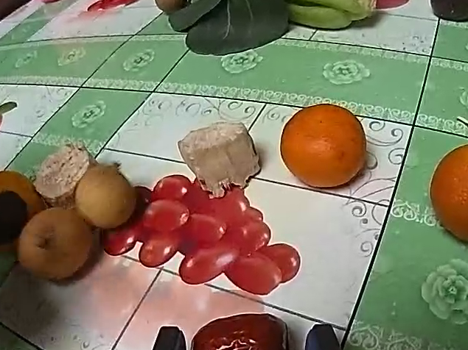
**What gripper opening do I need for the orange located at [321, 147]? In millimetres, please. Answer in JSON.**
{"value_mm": 30}

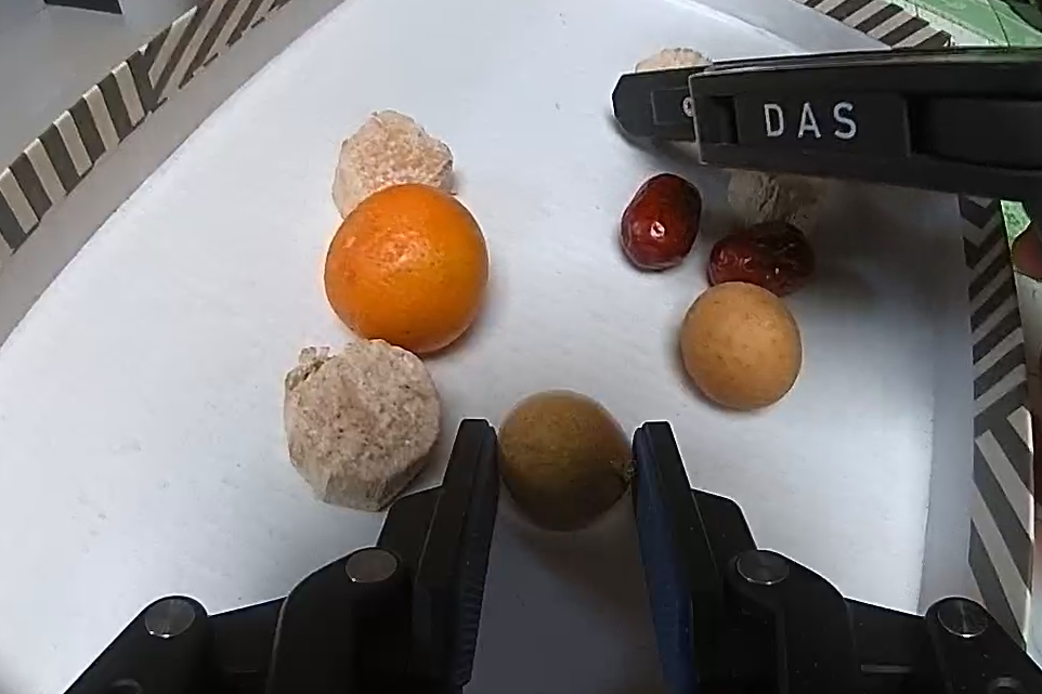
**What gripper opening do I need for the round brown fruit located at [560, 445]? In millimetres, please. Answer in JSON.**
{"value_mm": 23}

